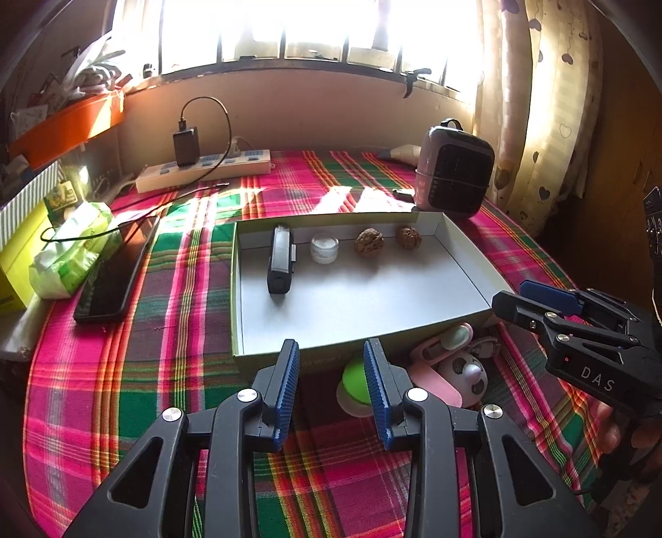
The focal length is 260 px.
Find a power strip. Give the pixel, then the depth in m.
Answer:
(203, 170), 0.357 m

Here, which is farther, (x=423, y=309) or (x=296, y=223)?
(x=296, y=223)

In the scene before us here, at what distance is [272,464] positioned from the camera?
0.120 metres

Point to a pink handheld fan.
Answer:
[438,364]

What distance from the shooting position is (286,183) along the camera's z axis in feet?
1.232

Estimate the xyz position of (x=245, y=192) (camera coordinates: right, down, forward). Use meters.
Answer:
(-0.124, -0.129, 0.339)

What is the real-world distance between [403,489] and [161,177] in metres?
0.505

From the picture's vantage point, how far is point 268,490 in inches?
4.24

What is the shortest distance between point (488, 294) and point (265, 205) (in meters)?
0.287

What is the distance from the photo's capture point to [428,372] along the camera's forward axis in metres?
0.152

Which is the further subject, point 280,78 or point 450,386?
point 280,78

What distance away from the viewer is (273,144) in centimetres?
50.5

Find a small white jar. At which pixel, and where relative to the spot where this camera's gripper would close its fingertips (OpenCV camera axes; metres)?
[324,247], offset (-0.006, -0.066, 0.105)

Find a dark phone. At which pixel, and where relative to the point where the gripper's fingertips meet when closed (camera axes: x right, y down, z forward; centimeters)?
[116, 272], offset (-22.9, -4.4, 7.1)

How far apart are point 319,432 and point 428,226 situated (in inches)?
10.05

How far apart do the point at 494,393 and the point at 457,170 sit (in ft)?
0.913

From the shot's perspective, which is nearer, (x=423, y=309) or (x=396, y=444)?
(x=396, y=444)

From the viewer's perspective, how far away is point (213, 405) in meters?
0.140

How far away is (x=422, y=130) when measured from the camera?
0.556 m

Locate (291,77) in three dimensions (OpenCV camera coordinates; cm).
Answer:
(-8.5, -43.4, 41.1)

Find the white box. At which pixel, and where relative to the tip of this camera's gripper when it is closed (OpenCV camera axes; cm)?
(463, 264), offset (15.0, -5.3, 13.0)

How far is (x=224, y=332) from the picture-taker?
0.181 metres
